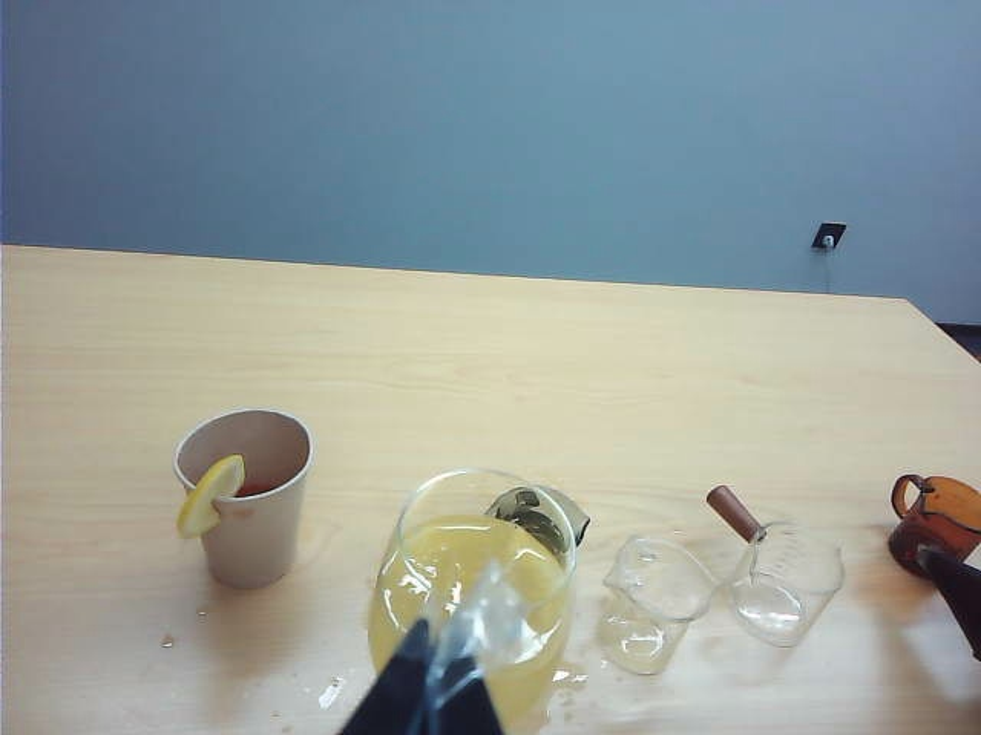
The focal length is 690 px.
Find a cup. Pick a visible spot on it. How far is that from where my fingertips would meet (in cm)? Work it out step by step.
Where the fingertips would meet: pixel (435, 648), depth ≈ 9.5 cm
Cup: pixel (250, 550), depth ≈ 41.1 cm
Ahead = object depth − fingertip depth = 41.1 − 9.5 = 31.6 cm
Right of the fingertips ≈ -14.0 cm
Down from the fingertips ≈ 6.9 cm
Total distance = √(ahead² + right² + down²) = √(31.6² + (-14.0)² + 6.9²) = 35.2 cm
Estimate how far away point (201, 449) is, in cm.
41.5
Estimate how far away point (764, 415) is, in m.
0.688
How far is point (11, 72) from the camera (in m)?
1.577
